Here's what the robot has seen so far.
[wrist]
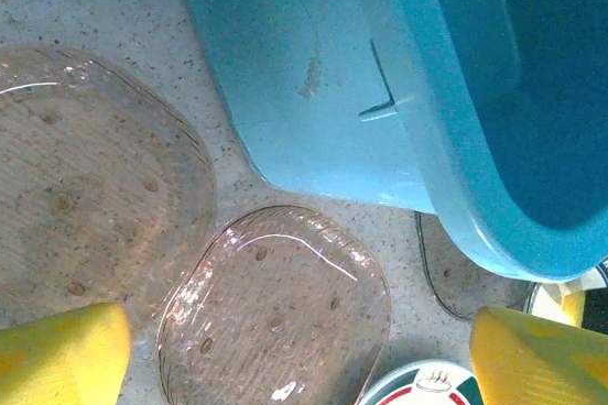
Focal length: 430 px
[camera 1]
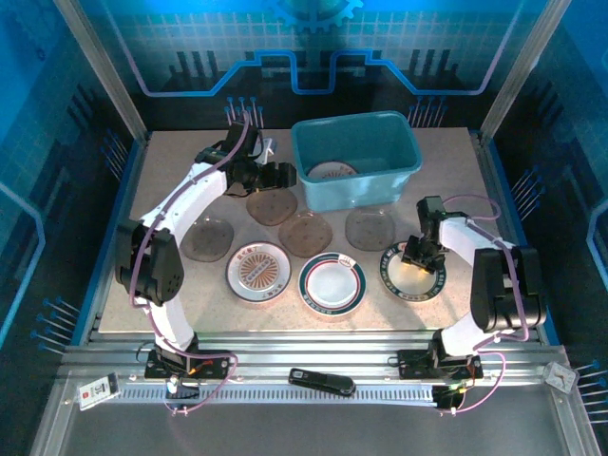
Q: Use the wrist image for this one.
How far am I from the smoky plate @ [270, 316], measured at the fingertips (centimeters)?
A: ~18.8 cm
